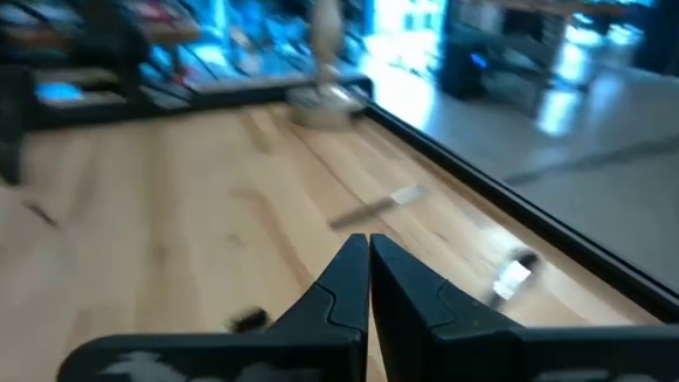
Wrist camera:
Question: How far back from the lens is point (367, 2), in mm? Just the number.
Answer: 4609

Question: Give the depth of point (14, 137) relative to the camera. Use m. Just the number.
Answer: 0.249

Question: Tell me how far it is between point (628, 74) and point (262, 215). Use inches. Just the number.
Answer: 190.1

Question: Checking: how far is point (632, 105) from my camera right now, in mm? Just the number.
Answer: 3301

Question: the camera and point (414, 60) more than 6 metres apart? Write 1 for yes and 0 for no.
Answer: 0

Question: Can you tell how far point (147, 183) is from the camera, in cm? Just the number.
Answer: 44.5

